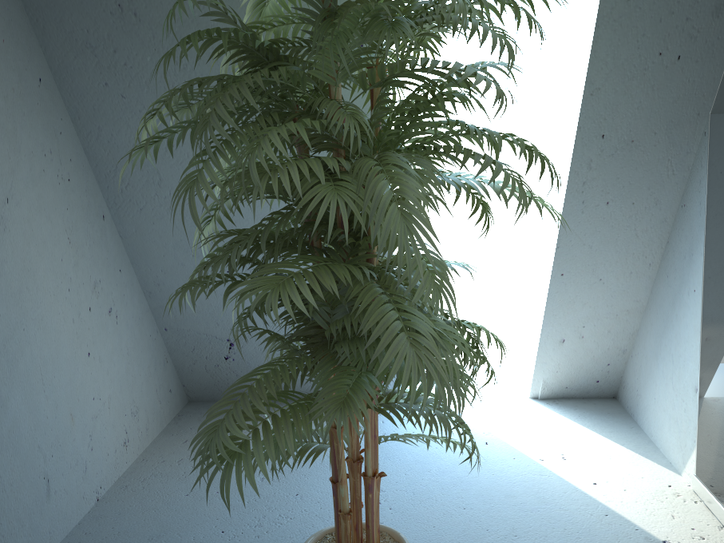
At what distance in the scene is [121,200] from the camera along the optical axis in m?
2.78

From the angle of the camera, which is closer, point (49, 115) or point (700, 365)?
point (49, 115)

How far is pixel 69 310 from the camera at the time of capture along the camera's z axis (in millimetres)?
2486

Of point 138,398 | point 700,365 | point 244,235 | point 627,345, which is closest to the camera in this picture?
point 244,235

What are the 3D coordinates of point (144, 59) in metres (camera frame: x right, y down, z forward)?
(-0.72, -0.70, 2.33)

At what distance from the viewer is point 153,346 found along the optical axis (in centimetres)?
328

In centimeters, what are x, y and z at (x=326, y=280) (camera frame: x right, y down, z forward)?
(-7, 2, 133)

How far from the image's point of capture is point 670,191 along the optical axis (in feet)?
8.67

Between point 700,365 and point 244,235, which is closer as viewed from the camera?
point 244,235

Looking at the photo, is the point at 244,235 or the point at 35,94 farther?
the point at 35,94

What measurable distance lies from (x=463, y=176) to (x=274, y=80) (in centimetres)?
50

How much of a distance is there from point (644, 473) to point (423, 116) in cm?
191

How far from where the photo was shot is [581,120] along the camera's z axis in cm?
244

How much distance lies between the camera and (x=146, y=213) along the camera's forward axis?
2823 mm

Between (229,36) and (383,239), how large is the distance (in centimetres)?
69

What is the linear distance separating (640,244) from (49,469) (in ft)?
7.65

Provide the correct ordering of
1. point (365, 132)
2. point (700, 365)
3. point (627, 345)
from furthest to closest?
1. point (627, 345)
2. point (700, 365)
3. point (365, 132)

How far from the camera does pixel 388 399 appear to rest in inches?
66.7

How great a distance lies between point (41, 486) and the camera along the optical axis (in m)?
2.29

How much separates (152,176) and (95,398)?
864 millimetres

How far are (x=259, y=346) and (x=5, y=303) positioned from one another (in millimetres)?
1452

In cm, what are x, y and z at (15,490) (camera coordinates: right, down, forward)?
(-104, 66, 215)

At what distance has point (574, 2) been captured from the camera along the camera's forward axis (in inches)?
96.5
